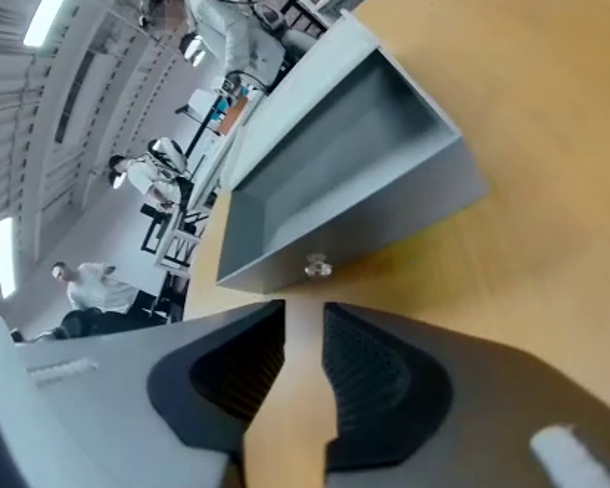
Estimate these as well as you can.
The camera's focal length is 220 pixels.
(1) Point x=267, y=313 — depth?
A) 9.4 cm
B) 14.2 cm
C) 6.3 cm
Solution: A
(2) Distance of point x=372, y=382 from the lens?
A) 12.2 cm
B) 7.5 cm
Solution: B
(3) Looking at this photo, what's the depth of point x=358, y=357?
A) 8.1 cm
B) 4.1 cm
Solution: A
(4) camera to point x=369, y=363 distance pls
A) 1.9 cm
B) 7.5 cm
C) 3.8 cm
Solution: B
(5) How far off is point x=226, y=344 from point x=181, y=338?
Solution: 1.6 cm
